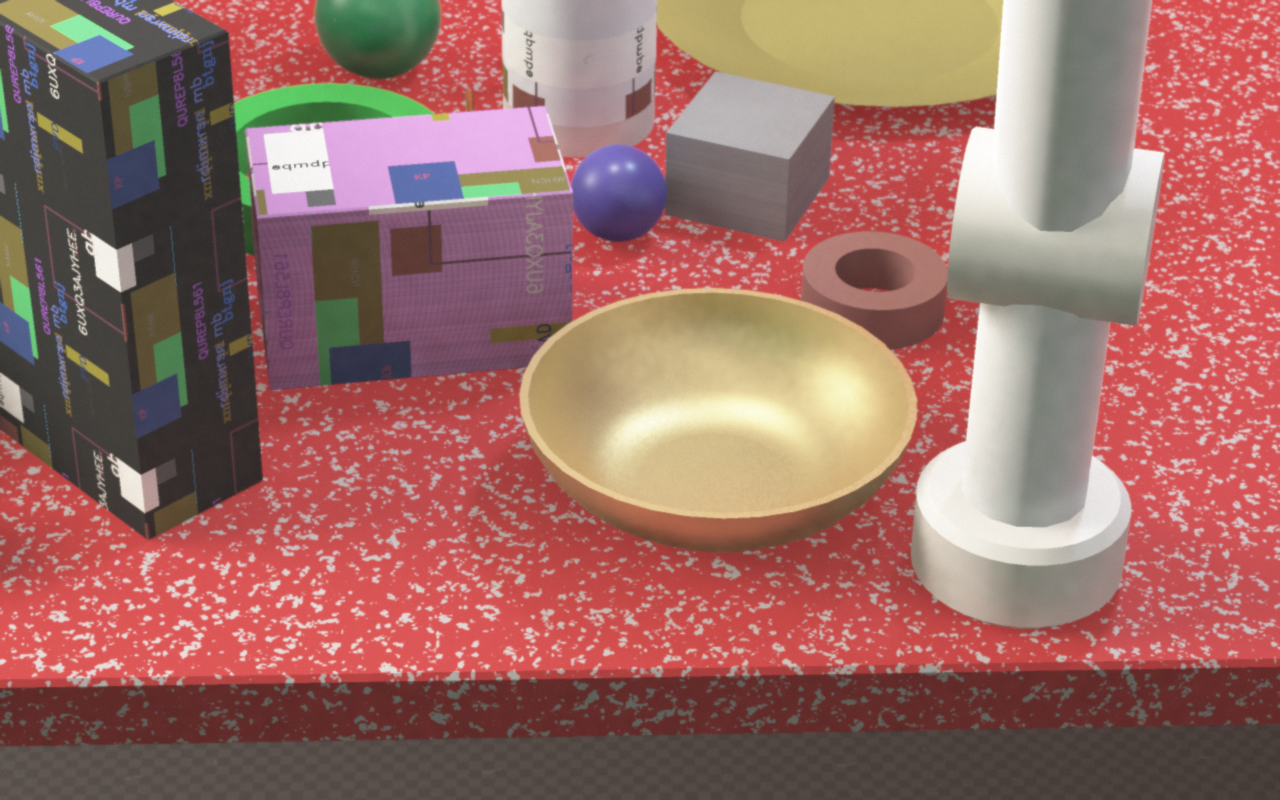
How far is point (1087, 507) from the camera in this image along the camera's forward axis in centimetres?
96.4

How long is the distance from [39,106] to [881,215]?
0.396m

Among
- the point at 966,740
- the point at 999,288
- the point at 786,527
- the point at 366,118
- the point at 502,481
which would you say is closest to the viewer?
the point at 999,288

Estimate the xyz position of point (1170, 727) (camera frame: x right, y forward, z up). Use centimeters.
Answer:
(37.9, 201.1, -23.4)

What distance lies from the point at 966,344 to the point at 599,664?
0.241m

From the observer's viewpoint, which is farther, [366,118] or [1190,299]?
[366,118]

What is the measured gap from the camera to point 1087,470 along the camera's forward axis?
953mm

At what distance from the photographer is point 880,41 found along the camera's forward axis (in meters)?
1.302

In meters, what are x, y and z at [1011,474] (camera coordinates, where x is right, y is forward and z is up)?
(0.124, 0.943, -0.025)

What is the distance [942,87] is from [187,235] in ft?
1.399

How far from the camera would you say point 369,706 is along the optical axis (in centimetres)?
94.7

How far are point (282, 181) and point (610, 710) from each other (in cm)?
24.3

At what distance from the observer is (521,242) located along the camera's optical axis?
41.50 inches

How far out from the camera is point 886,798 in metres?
1.947

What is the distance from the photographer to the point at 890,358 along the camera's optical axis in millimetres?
1026

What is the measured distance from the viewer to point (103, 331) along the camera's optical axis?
95.6 centimetres

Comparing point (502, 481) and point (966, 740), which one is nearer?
point (502, 481)
